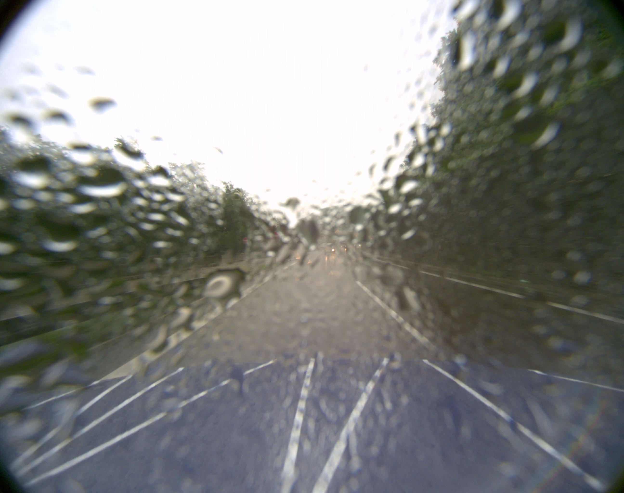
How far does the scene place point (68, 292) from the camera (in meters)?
9.30

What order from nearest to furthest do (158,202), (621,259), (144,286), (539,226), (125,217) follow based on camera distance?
(621,259) → (539,226) → (144,286) → (125,217) → (158,202)

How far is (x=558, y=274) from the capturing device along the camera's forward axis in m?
6.53

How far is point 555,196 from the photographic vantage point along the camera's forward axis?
283 inches

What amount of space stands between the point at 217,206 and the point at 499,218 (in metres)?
40.6

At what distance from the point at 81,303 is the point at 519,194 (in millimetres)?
16484

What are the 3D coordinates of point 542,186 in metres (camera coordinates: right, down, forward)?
(8.11, -2.19, 7.73)

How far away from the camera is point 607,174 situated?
19.4 ft

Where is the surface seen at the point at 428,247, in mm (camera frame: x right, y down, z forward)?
(7861, -119, 14988)

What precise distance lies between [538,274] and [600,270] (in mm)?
1504

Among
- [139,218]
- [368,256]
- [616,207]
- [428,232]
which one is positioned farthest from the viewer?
[368,256]

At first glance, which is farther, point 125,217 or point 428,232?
point 125,217

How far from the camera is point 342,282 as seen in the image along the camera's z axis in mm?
9530

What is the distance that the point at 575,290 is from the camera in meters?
6.07

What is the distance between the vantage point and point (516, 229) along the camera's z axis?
838 cm

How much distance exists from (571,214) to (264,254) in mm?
32338

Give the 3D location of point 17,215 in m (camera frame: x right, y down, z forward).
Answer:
(-16.29, -1.87, 12.09)

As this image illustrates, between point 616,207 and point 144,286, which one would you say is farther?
point 144,286

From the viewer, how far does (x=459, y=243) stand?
11479 millimetres

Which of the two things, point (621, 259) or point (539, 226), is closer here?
point (621, 259)

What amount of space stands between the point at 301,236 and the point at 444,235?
53.5 m

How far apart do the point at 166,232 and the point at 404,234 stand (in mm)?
23146

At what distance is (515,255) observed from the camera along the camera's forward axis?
8.17 m
